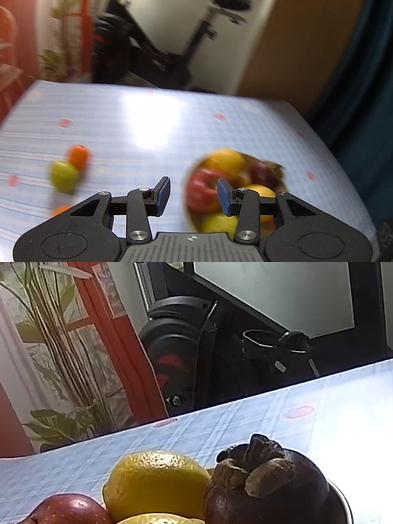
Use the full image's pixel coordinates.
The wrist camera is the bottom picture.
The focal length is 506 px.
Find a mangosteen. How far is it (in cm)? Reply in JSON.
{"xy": [268, 504], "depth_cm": 21.1}
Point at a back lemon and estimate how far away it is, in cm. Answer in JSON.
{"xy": [157, 483], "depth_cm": 26.7}
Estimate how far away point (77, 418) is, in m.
1.162
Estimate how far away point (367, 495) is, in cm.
27.3
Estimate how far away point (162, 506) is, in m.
0.265
